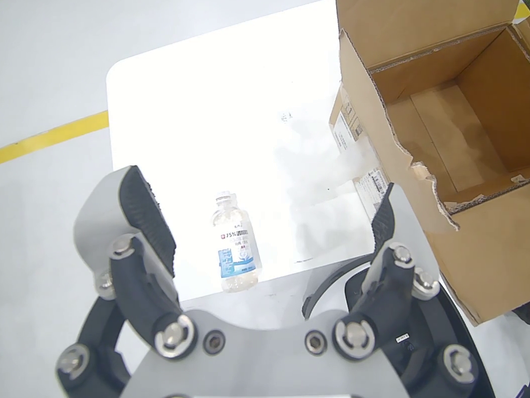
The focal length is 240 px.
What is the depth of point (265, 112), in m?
0.48
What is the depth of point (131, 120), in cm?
50.5
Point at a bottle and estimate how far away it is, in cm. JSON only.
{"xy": [236, 246], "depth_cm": 42.1}
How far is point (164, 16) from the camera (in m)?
0.59
